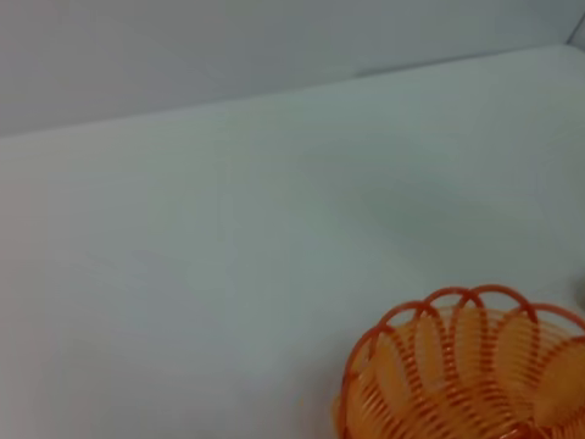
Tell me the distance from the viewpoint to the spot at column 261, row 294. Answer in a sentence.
The camera is separated from the spot at column 261, row 294 by 14.9 inches.
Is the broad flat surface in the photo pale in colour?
Yes, it is pale.
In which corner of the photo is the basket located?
The basket is located in the lower right corner.
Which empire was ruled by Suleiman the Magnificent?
Suleiman the Magnificent ruled the Ottoman Empire.
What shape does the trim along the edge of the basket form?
The trim forms a series of rounded, overlapping loops.
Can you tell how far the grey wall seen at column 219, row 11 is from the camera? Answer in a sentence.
Looking through the camera, the grey wall seen at column 219, row 11 is about 18.0 inches away.
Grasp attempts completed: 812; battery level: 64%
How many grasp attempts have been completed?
812 grasp attempts
